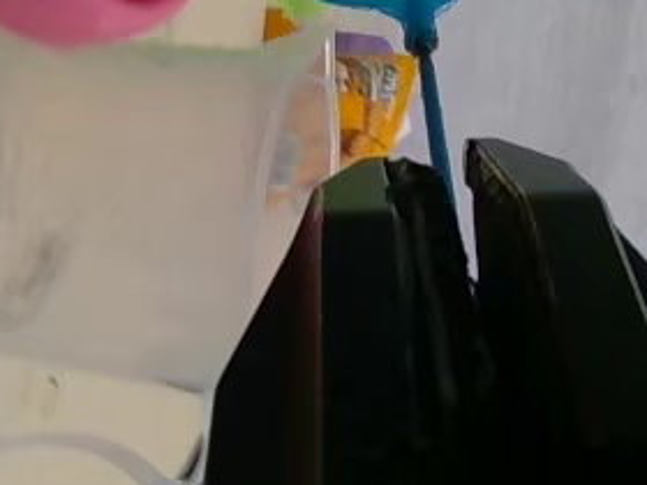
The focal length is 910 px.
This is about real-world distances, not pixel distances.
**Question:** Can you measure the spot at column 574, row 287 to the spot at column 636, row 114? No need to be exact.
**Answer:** About 26 inches.

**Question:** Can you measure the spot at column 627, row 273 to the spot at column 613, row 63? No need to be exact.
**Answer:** About 26 inches.

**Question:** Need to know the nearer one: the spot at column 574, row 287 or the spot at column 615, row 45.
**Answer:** The spot at column 574, row 287.

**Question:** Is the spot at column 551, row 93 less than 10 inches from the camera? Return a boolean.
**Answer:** False

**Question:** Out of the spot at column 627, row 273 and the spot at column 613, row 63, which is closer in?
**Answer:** The spot at column 627, row 273.

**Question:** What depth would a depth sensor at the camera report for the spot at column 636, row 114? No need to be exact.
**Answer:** About 27 inches.

